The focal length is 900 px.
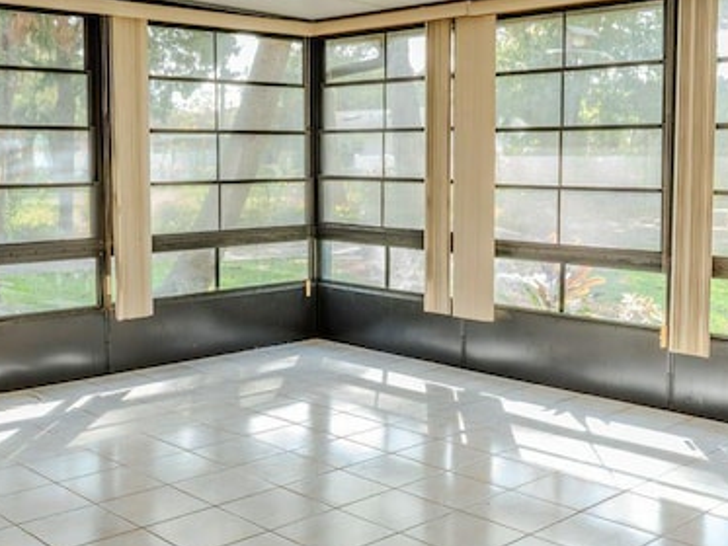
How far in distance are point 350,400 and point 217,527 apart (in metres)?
2.10

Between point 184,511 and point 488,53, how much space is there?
12.5 feet

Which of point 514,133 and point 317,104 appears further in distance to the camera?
point 317,104

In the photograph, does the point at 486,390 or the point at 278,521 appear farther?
the point at 486,390

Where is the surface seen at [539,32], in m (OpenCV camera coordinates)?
(1.19, -1.64, 6.09)

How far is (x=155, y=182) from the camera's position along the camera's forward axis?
21.3ft

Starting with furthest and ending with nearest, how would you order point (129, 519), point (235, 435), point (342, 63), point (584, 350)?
point (342, 63)
point (584, 350)
point (235, 435)
point (129, 519)

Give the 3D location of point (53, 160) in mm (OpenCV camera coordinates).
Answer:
(-2099, -758, 5943)

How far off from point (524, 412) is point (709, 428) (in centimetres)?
104

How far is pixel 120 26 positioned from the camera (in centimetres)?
601

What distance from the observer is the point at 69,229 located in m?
6.08

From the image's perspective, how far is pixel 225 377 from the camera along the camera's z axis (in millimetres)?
6345

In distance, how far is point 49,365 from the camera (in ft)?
19.7

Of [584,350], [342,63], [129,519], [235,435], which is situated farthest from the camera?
[342,63]

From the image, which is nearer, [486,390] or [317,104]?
[486,390]

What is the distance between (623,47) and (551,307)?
178 centimetres

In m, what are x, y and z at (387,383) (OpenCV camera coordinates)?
(0.16, 0.76, 6.28)

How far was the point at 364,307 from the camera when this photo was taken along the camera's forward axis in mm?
7378

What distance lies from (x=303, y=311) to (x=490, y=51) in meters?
2.73

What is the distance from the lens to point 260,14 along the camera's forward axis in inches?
272

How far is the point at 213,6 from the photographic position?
657 cm

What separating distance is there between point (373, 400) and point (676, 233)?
212cm

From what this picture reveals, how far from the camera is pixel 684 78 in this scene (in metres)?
5.29
